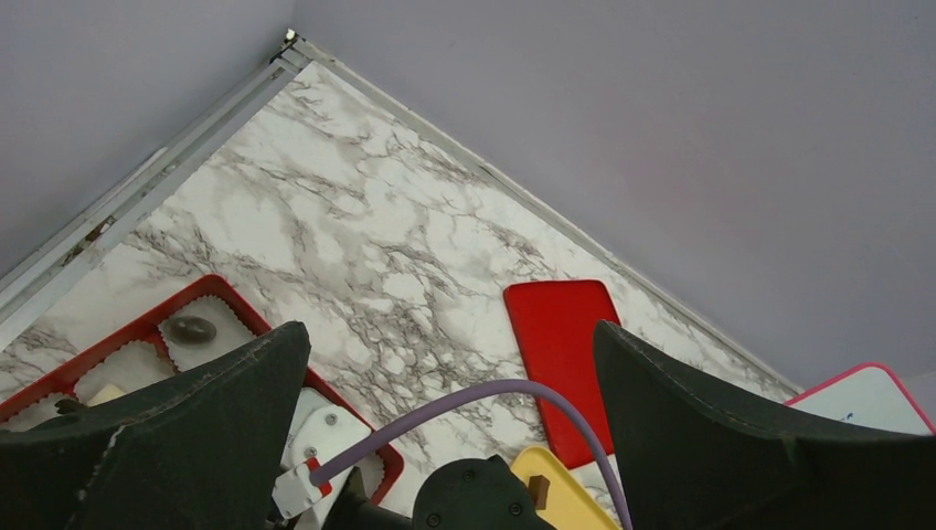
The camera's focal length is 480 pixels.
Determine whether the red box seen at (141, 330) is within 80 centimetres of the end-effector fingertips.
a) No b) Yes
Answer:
b
